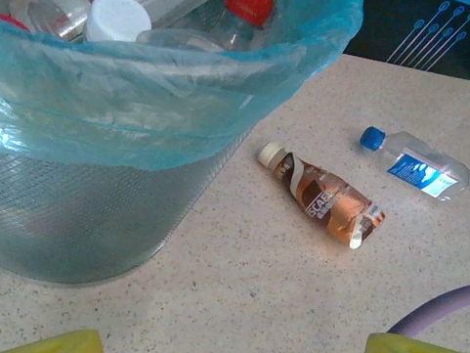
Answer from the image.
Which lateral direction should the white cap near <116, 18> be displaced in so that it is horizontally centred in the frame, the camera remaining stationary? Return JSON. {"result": "right"}
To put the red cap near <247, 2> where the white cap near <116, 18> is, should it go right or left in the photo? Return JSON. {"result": "left"}
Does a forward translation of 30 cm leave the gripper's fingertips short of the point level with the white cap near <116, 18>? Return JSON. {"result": false}
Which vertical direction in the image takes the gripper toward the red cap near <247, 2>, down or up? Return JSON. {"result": "up"}
